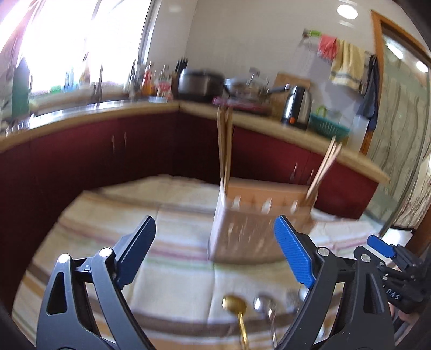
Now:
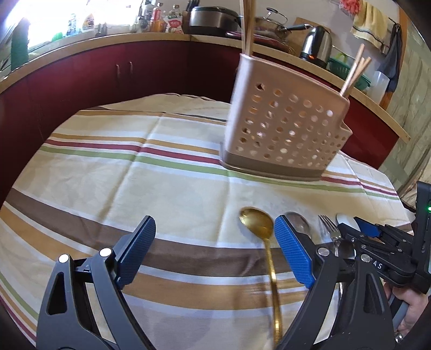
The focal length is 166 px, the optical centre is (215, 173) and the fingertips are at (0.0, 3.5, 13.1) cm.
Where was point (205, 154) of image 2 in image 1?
[196, 253]
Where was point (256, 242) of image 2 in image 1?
[234, 317]
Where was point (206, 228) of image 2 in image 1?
[199, 310]
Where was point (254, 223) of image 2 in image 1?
[232, 305]
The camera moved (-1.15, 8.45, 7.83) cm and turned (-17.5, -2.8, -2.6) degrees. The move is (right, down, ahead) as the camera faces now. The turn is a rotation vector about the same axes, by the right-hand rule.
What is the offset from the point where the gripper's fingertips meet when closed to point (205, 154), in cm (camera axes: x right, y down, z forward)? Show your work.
Same point in image 1: (196, 253)
Lens distortion: too large to triangulate
Depth ≈ 24.1 cm
Right of the camera = (x - centre x) × depth / focal length = (205 - 215) × 24.1 / 166 = -1.5 cm
Down from the camera = (y - centre y) × depth / focal length = (154 - 173) × 24.1 / 166 = -2.8 cm
From the fingertips = (right, down, depth) - fingertips = (-1.5, -2.8, 24.1) - (0.0, 3.5, 13.1) = (-1.5, -6.3, 11.0) cm
Between the fingers? no
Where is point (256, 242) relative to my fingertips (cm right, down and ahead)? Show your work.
Same point in image 1: (234, 317)
Lens distortion: noticeable, but triangulation still works here
With the camera's turn undone = (234, 317) rotated by (17.5, 2.8, 2.6) degrees = (234, 246)
Disparity in x = 234 - 256 = -22 px
Pixels from centre = 234 - 215 = 19 px
Depth = (focal length × move right - pixels from centre × move ahead) / disparity = (166 × (-1.15) - 19 × 7.83) / (-22) = (-190.9 - 148.77) / (-22) = -339.67 / (-22) = 15.4 cm
Right of the camera ≈ 4.2 cm
Down from the camera ≈ 7.0 cm
From the fingertips = (right, down, depth) - fingertips = (4.2, 7.0, 15.4) - (0.0, 3.5, 13.1) = (4.2, 3.5, 2.3) cm
Between the fingers? no
